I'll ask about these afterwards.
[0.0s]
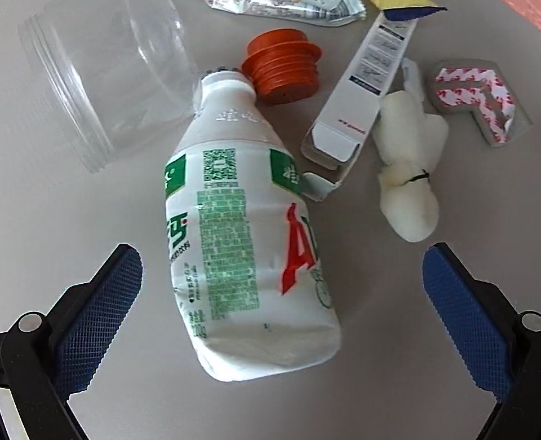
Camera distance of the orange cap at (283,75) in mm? 161
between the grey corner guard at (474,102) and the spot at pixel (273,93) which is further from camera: grey corner guard at (474,102)
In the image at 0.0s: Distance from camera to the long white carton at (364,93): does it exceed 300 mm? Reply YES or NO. NO
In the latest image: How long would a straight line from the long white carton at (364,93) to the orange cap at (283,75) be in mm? 45
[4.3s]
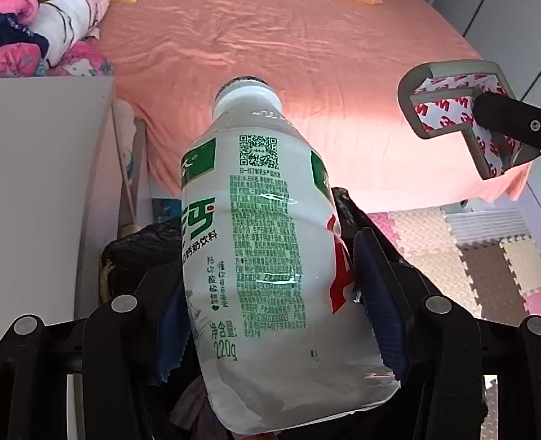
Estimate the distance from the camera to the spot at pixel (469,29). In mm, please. 1916
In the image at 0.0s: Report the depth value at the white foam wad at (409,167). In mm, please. 159
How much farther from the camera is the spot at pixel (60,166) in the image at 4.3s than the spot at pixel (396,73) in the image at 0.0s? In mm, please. 94
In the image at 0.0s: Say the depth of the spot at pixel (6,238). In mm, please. 147
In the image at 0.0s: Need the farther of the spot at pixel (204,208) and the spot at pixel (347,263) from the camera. spot at pixel (347,263)
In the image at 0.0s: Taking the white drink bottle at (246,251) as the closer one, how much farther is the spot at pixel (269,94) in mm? 45
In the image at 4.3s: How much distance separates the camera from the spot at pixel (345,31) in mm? 1129
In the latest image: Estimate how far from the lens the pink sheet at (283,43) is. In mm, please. 993
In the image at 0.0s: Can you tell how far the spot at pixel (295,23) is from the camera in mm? 213
